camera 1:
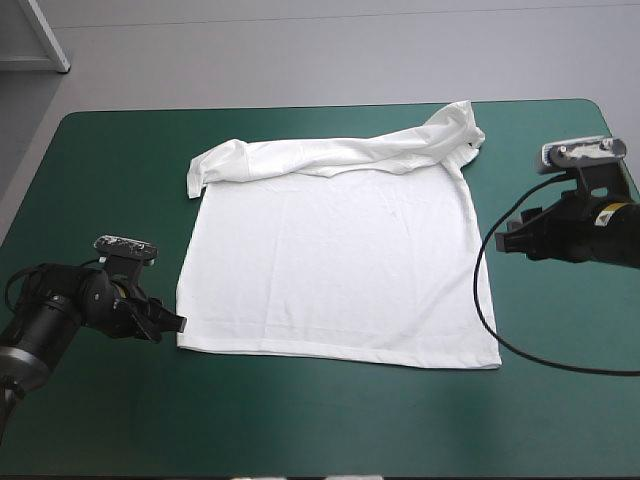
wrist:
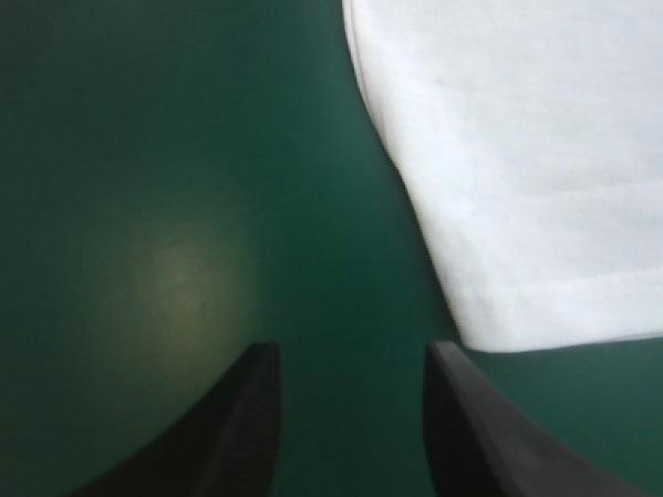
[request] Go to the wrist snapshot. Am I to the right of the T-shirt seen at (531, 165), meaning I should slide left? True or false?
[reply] false
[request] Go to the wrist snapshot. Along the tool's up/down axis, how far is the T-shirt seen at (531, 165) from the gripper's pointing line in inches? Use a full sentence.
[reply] To line the gripper up with the T-shirt seen at (531, 165) in its own frame, it must move 1.2 in up.
